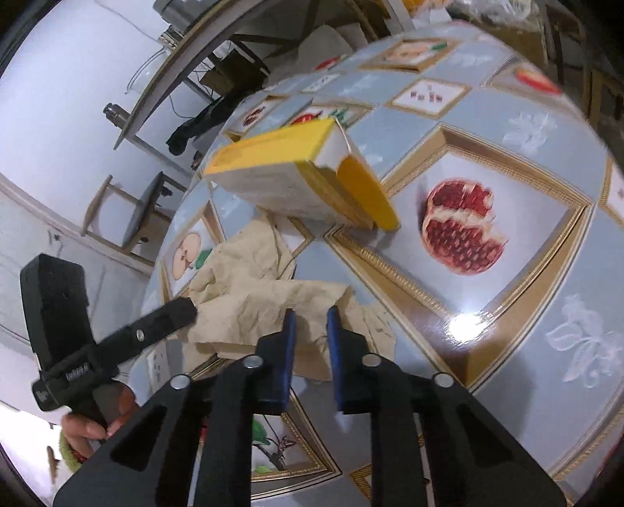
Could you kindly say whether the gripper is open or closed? The gripper is open, with a gap between its two fingers.
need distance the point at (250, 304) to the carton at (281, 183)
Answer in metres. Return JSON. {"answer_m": 0.072}
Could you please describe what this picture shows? A gripper with two black fingers is held over a table with a fruit-patterned tablecloth, on which a crumpled beige cloth or paper and an open yellow and white box are lying, with a hand and a black device at the left.
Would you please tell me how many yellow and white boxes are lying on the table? There is one yellow and white box on the table.
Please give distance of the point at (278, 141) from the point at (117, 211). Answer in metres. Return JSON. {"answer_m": 1.542}
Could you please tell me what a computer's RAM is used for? RAM temporarily holds the data and programs that the computer is currently using, so they can be accessed quickly.
